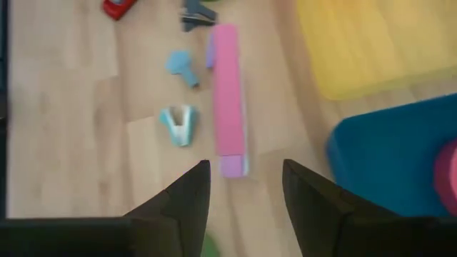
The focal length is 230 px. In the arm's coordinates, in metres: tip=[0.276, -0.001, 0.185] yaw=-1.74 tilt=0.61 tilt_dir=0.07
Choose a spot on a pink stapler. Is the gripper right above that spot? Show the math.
Pink stapler: pixel (223, 61)
Where the gripper would land: (258, 178)
Error right in the picture ≈ -0.034 m
Error up in the picture ≈ 0.125 m
Picture right, in the arm's axes = (cos(yaw), sin(yaw)) = (cos(-1.74), sin(-1.74)) = (-0.168, -0.986)
Picture up, in the arm's axes = (-sin(yaw), cos(yaw)) = (0.986, -0.168)
Move = error right × picture right + error up × picture up = -0.034 × (-0.168, -0.986) + 0.125 × (0.986, -0.168) = (0.129, 0.013) m
Goal = tip + move = (0.276, -0.001) + (0.129, 0.013) = (0.405, 0.012) m
Distance to move = √(0.129² + 0.013²) = 0.130 m
Lined up (within 0.02 m)? 0.130 ≥ 0.02, so no
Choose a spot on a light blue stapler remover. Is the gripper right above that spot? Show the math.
Light blue stapler remover: pixel (181, 131)
Where the gripper would land: (258, 178)
Error right in the picture ≈ -0.101 m
Error up in the picture ≈ 0.061 m
Picture right, in the arm's axes = (cos(yaw), sin(yaw)) = (cos(-1.74), sin(-1.74)) = (-0.168, -0.986)
Picture up, in the arm's axes = (-sin(yaw), cos(yaw)) = (0.986, -0.168)
Move = error right × picture right + error up × picture up = -0.101 × (-0.168, -0.986) + 0.061 × (0.986, -0.168) = (0.077, 0.089) m
Goal = tip + move = (0.276, -0.001) + (0.077, 0.089) = (0.353, 0.088) m
Distance to move = √(0.077² + 0.089²) = 0.118 m
Lined up (within 0.02 m)? 0.118 ≥ 0.02, so no
